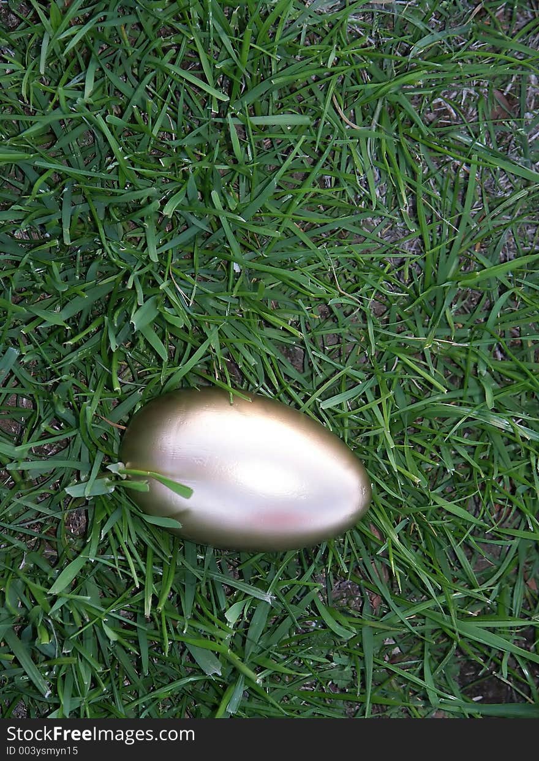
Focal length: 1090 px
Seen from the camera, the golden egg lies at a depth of 39.9 cm.
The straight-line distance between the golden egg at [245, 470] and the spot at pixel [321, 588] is 7.4 cm.
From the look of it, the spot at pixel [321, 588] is 44.4 cm from the camera.
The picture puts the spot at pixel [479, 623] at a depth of 44.9 cm.
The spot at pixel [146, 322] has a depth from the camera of 42.1 cm.
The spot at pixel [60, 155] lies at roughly 43.4 cm from the camera.
